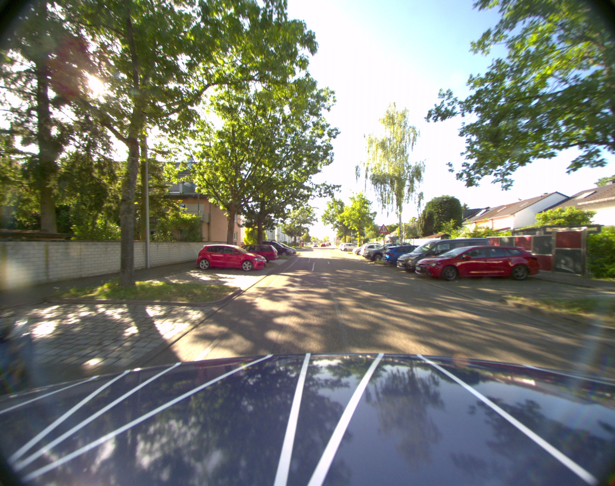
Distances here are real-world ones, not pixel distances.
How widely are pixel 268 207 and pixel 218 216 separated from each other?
684 cm

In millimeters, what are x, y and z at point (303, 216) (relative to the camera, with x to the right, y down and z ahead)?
(-1612, -9564, 70377)

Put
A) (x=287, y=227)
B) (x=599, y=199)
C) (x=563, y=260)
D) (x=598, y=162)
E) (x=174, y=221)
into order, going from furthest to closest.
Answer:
(x=287, y=227)
(x=599, y=199)
(x=174, y=221)
(x=563, y=260)
(x=598, y=162)

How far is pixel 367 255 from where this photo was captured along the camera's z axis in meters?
19.5

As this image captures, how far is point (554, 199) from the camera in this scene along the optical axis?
29705 millimetres

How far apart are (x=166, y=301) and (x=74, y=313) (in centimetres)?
187

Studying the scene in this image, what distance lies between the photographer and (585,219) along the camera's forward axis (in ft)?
69.1

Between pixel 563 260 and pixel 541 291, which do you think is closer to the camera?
pixel 541 291

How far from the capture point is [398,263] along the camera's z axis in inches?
493

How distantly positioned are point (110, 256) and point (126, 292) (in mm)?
4307

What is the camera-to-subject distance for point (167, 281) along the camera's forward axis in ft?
30.5

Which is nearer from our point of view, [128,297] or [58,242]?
[128,297]

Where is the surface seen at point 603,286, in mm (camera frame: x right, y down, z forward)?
(10954, 1506, 8021)

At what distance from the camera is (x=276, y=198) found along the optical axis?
2521cm

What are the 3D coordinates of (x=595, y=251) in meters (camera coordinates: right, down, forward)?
(11.36, 0.26, 8.55)

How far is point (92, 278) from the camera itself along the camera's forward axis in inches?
338

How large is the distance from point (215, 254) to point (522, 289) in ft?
45.5

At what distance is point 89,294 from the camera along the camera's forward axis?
6.27 m

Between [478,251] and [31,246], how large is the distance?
16031 millimetres

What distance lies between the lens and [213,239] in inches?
1003

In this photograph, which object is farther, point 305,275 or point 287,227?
point 287,227

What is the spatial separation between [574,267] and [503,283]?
3.26 m

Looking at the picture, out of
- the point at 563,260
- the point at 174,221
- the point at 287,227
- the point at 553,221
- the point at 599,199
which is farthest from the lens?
the point at 287,227
